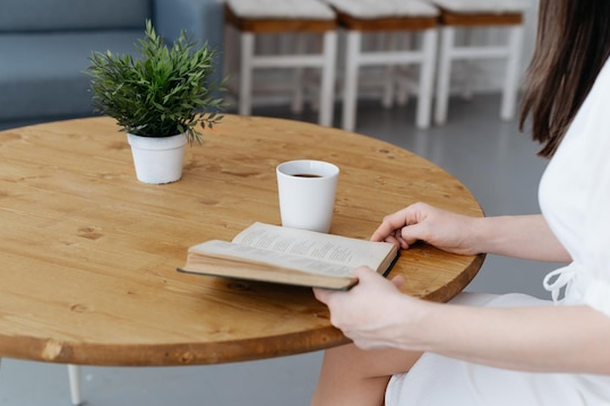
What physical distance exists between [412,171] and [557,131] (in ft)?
0.89

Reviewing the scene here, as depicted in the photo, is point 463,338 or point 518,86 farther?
point 518,86

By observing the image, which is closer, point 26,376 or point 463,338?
point 463,338

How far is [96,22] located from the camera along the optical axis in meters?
3.35

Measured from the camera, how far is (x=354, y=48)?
3682mm

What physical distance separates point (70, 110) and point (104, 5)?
67 centimetres

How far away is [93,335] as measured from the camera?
0.94m

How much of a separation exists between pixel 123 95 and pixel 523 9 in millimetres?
2875

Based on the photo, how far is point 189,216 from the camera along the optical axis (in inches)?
50.2

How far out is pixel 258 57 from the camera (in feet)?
11.9

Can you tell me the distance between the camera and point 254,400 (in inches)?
74.7

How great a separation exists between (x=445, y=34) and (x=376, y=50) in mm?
452

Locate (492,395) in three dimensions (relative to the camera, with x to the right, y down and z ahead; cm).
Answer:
(23, 23, 107)

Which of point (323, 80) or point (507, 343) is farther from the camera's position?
point (323, 80)

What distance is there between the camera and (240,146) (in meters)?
1.61

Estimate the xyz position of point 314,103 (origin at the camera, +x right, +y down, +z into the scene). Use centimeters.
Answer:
(4, -46, 409)

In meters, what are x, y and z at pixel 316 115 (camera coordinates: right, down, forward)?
(0.05, -0.40, 4.02)

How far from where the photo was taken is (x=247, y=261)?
100 cm

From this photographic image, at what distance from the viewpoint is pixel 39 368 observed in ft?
6.51

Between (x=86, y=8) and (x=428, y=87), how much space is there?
148 cm

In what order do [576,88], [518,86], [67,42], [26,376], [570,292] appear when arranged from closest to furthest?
[570,292]
[576,88]
[26,376]
[67,42]
[518,86]

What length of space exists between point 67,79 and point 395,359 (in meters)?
1.91

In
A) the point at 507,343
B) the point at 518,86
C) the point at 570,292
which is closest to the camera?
the point at 507,343
